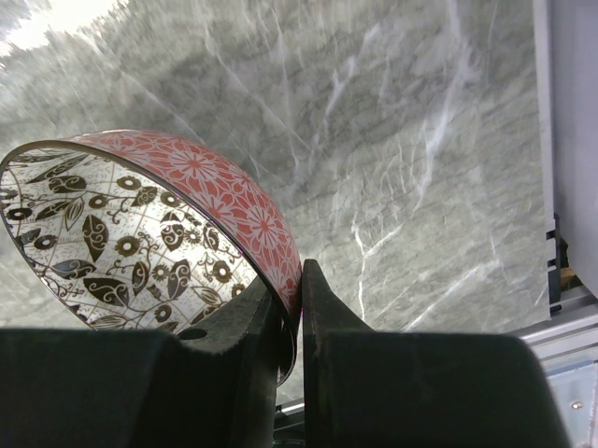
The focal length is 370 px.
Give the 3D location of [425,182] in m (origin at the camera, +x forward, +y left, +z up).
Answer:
(0.197, -0.064, 0.021)

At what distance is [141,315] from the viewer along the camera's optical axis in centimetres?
16.7

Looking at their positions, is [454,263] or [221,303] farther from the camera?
[454,263]

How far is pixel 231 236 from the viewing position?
0.09m

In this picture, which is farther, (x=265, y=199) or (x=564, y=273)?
(x=564, y=273)

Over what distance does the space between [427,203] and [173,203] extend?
0.440 feet

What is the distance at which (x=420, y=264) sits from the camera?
0.765ft

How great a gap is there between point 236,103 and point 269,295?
9.9 cm

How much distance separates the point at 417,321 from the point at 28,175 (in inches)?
9.60

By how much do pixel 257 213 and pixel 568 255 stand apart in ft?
0.96

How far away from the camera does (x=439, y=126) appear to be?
0.18m

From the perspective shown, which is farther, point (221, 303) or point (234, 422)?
point (221, 303)

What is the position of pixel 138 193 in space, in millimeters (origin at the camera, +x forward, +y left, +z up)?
(158, 72, 12)

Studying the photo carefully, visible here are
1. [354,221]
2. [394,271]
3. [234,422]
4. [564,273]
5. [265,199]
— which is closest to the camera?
[234,422]

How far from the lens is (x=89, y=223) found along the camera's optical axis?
0.15 m

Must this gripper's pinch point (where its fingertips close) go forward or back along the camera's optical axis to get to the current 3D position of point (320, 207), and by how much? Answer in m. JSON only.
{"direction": "forward", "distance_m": 0.052}

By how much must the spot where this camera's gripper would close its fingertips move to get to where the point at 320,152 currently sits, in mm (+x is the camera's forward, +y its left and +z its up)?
(33, -12, 53)

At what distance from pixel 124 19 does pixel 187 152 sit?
0.252 feet

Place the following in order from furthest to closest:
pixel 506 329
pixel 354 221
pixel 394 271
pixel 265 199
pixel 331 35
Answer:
1. pixel 506 329
2. pixel 394 271
3. pixel 354 221
4. pixel 331 35
5. pixel 265 199

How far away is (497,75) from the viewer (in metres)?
0.17

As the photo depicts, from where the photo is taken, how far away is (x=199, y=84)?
0.520 feet

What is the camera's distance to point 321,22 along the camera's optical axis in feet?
0.49

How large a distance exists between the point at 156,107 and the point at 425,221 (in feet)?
0.50

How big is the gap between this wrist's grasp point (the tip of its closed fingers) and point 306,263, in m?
0.02

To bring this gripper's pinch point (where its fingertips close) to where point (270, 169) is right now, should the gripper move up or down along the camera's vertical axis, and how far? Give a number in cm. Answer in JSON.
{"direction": "up", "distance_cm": 4.5}

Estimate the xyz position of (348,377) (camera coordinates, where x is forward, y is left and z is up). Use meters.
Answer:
(0.031, -0.004, -0.013)

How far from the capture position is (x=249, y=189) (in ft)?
0.37
